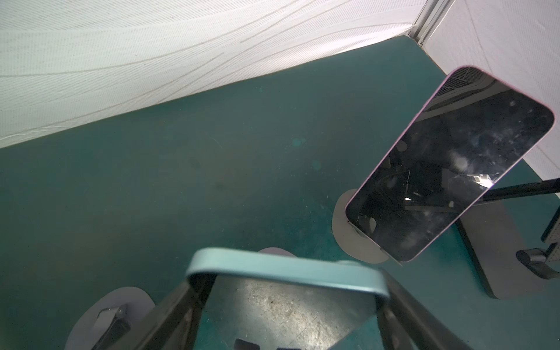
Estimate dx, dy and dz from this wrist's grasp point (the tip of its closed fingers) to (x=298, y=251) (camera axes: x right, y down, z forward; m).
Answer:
(0.011, 0.042, 0.139)

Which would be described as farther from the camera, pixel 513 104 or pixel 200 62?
pixel 200 62

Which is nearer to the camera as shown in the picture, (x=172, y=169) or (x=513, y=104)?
(x=513, y=104)

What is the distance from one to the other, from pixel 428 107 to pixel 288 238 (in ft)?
0.607

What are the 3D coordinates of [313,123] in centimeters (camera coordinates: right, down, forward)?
(3.6, -6.5, 30.5)

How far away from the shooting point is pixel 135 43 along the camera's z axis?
240 mm

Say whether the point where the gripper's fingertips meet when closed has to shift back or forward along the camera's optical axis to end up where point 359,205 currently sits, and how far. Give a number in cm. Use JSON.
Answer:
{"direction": "forward", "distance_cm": 8.8}

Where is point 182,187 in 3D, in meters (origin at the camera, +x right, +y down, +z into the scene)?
(-0.140, 0.023, 0.256)

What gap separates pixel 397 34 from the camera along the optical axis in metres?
0.405

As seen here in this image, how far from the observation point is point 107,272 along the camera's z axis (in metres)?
0.215

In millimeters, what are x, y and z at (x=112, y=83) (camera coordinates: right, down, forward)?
(-241, -107, 265)

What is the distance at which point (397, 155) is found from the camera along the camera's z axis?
0.164m

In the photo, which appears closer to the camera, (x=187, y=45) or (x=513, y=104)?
(x=513, y=104)

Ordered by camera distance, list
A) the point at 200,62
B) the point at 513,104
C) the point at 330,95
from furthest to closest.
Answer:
the point at 330,95, the point at 200,62, the point at 513,104

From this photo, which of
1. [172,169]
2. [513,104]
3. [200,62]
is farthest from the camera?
[200,62]

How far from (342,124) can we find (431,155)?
0.537 ft

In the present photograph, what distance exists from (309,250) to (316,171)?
0.321ft

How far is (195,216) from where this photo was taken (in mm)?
243

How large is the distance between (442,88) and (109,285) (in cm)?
35.8

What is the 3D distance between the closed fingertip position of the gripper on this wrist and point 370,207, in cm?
11.4

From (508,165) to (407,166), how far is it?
0.063 metres

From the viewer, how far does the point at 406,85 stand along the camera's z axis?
346mm

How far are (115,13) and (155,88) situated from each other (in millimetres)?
98

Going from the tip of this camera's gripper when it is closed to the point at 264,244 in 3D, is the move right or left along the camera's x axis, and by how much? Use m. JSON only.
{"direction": "left", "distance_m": 0.030}

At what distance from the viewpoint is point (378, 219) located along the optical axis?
0.178m

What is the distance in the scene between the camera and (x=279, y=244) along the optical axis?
235 mm

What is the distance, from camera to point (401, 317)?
63 millimetres
